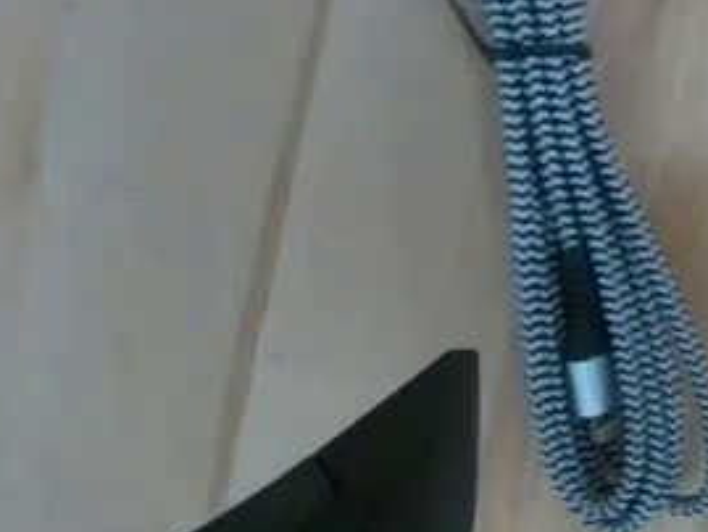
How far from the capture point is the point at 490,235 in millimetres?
146

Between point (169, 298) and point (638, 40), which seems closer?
point (638, 40)

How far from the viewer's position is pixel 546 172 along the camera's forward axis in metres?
0.132

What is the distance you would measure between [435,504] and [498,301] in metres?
0.073

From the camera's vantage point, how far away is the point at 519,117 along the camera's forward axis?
0.132 meters

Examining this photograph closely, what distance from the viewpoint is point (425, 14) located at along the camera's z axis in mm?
141

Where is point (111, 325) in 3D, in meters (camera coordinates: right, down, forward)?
(-0.041, 0.010, 0.161)

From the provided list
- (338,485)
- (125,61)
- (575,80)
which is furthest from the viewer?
(125,61)

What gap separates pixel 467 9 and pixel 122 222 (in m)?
0.069

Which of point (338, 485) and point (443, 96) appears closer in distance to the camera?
point (338, 485)

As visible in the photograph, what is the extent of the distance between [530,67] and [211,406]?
8.2 cm

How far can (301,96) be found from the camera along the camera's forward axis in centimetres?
14.7

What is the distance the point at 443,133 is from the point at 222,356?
5.5 cm

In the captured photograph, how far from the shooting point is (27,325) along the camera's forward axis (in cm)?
16.4

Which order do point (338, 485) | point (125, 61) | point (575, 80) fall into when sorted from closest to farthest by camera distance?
point (338, 485) < point (575, 80) < point (125, 61)

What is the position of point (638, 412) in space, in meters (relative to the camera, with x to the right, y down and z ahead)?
(0.046, 0.024, 0.135)

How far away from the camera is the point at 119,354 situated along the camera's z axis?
0.530 ft

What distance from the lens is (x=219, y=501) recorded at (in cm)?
16.3

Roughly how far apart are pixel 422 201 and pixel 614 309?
0.123 ft

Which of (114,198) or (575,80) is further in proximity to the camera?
(114,198)

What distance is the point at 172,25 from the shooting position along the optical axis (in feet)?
0.490

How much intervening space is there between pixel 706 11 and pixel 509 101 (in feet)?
0.122

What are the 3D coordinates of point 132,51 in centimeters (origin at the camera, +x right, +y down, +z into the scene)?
(-3.6, -3.6, 15.1)
